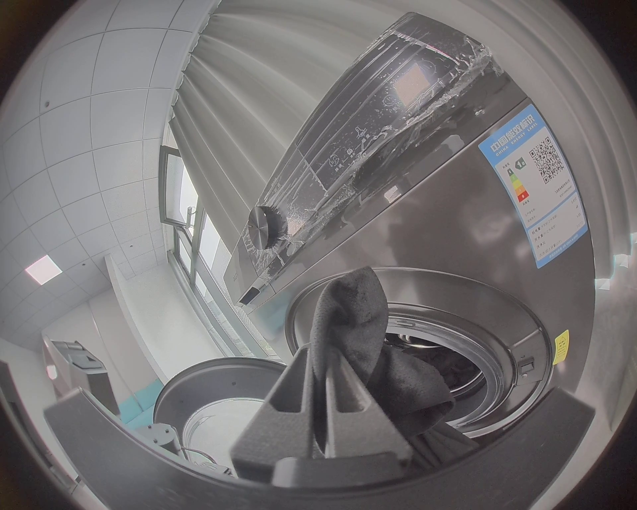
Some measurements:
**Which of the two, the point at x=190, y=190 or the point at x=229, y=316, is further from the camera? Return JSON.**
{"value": "point at x=229, y=316"}

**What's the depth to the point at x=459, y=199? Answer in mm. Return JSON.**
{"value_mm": 102}

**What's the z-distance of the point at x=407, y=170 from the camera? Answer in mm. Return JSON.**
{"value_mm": 115}

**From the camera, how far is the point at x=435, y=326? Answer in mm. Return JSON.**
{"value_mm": 155}

